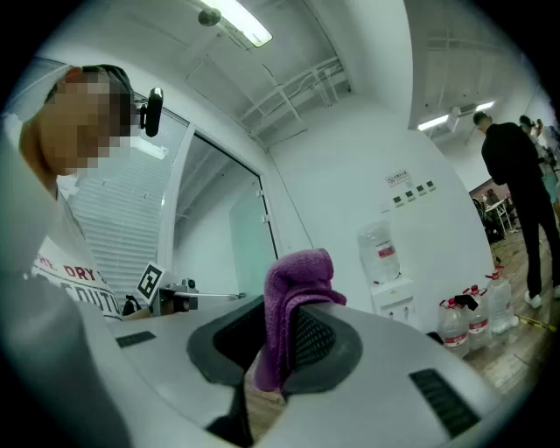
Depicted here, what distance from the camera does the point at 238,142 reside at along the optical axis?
132.5cm

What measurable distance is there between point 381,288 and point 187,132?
1760 mm

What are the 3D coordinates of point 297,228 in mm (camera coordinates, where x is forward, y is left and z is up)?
(1412, -184, -15)

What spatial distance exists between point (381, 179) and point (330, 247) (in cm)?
81.1

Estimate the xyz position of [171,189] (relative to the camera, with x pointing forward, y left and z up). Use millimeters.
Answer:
(562, 567, 199)

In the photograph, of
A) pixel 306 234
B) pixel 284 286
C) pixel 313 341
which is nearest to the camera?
pixel 313 341

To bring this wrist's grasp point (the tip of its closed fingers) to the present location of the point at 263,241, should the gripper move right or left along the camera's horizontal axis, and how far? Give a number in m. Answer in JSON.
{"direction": "left", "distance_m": 0.169}

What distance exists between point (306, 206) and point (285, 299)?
4.498 feet

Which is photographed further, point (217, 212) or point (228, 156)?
point (217, 212)

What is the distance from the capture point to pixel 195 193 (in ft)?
8.664

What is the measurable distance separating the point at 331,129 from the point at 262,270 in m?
1.925

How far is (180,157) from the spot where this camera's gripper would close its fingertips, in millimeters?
953

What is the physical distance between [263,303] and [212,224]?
2.562 m

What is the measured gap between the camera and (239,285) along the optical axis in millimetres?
1626

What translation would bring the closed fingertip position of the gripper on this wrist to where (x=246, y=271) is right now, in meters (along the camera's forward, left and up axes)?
(1.485, 0.427, -0.504)

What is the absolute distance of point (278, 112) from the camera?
60.89 inches

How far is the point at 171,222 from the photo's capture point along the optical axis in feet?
1.720

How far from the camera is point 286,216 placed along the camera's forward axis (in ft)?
4.972

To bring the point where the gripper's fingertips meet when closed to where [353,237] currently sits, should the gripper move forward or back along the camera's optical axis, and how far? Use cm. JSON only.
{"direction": "forward", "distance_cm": 99.4}

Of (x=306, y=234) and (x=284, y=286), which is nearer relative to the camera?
(x=284, y=286)

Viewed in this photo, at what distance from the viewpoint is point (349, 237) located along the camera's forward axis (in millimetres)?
1118

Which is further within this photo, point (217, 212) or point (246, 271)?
point (217, 212)

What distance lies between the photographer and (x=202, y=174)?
2.322 m

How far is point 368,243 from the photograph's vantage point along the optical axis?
2.744 ft

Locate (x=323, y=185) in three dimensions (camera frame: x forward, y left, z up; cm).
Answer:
(134.3, -45.4, 44.4)

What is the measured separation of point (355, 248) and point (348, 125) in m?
1.470

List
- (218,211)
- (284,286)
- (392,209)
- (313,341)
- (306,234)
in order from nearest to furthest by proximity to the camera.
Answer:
(313,341)
(284,286)
(392,209)
(306,234)
(218,211)
